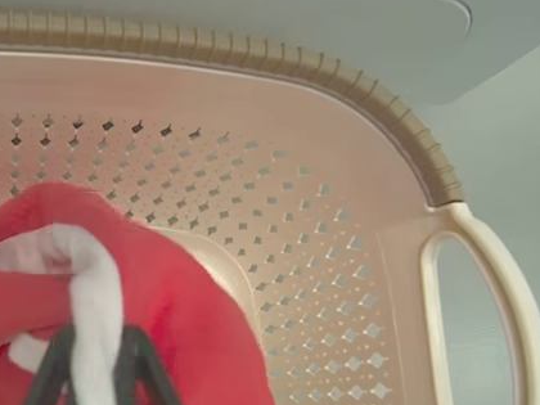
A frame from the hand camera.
Query: Let me check the distance from pixel column 242, row 225 to pixel column 304, row 181. Give it in cm.
Result: 4.6 cm
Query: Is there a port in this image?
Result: No
